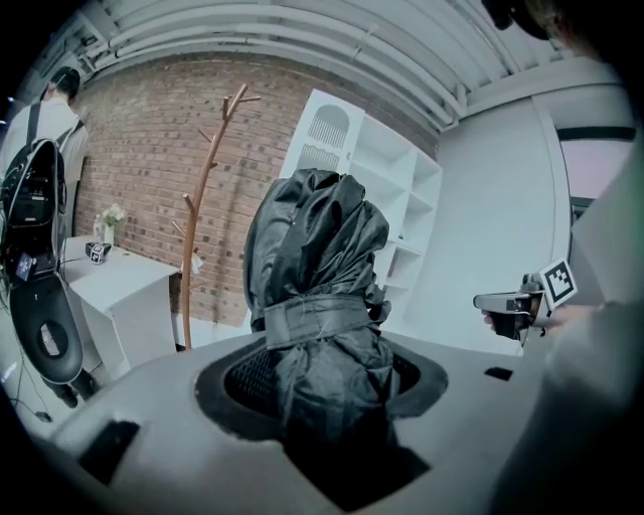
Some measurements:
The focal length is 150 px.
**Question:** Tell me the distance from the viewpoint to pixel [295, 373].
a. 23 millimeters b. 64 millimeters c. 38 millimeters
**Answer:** b. 64 millimeters

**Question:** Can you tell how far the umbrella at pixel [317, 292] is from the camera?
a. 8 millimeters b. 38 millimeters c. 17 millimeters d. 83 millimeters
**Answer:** d. 83 millimeters

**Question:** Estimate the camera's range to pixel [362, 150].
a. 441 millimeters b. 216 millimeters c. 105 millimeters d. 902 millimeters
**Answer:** d. 902 millimeters

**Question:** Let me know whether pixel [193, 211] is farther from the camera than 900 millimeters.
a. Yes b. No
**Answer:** b. No

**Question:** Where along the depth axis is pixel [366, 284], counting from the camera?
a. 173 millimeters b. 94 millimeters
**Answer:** b. 94 millimeters

